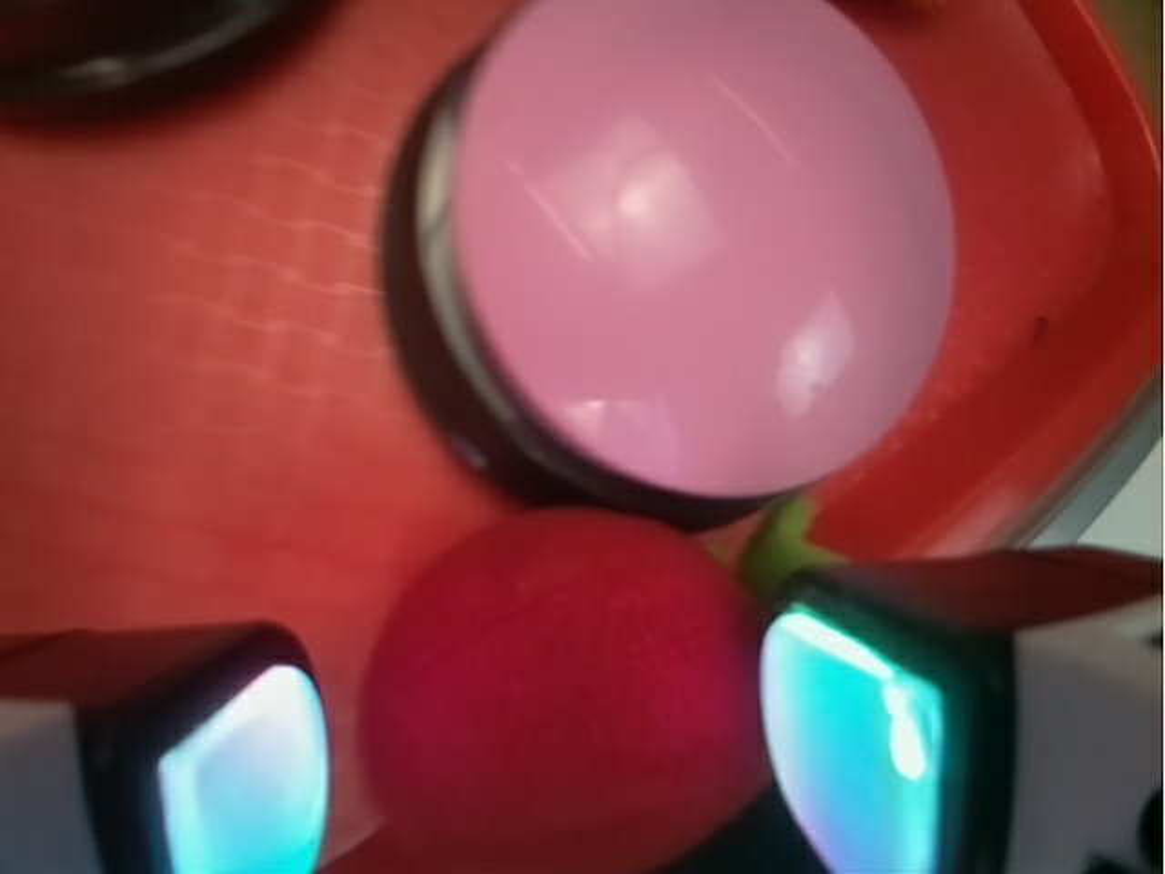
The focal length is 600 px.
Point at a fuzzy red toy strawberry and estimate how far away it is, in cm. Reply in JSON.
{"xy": [556, 683], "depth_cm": 6.3}
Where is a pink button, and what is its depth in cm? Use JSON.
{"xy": [701, 239], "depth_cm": 7.3}
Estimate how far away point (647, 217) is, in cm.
7.1
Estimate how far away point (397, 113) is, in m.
0.10
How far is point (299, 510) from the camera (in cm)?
9.4
